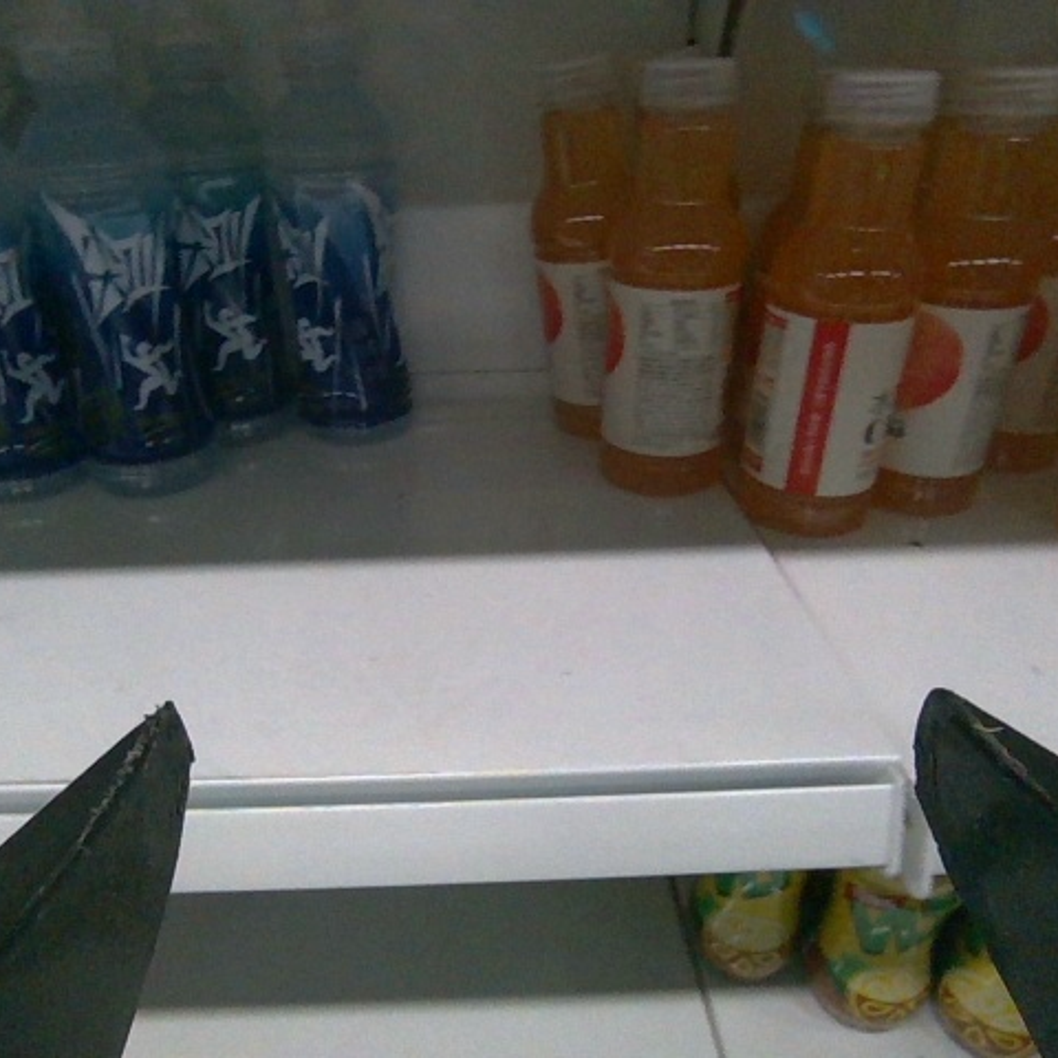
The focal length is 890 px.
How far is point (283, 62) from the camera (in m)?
0.440
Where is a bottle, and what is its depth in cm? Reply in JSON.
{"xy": [979, 236], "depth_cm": 37.8}
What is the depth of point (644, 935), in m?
0.570
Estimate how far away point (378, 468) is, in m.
0.489
